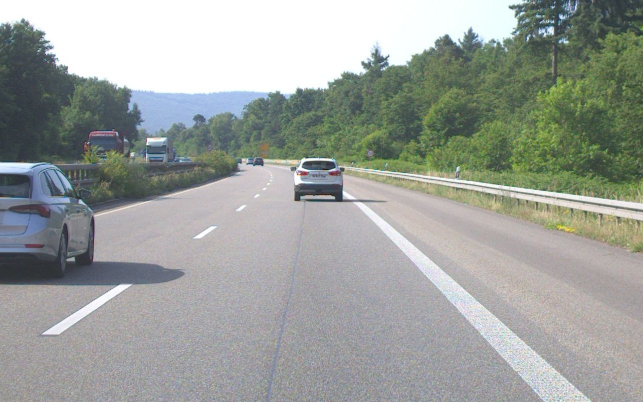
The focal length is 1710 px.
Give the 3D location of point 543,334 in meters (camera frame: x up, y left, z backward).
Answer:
(-1.20, -2.00, -15.36)

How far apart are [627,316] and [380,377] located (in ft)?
18.6

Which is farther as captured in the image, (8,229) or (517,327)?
(8,229)

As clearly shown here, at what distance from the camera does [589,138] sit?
73932 millimetres

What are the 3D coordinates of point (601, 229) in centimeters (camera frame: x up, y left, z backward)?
(-58, -573, -3484)

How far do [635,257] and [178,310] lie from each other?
40.1 ft

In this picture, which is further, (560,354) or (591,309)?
(591,309)

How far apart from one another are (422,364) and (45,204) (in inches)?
298

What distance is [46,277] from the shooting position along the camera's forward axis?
1955cm

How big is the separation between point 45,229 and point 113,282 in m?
2.14

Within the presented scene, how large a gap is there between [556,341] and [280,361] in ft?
9.47

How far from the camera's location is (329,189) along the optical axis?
61010 millimetres

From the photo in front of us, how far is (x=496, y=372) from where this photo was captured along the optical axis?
12502 mm

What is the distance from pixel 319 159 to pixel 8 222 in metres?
42.6

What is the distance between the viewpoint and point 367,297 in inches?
753

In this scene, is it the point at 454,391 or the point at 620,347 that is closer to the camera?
the point at 454,391

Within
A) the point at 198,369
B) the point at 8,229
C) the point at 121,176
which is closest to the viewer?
the point at 198,369

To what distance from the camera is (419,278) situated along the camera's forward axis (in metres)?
22.7

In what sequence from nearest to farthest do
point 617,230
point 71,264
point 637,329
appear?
point 637,329 → point 71,264 → point 617,230

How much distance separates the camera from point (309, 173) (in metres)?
61.3

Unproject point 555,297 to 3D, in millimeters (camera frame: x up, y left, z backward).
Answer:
(-1088, -2672, -19462)

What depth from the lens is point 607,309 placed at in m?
17.9

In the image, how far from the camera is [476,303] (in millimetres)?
18512
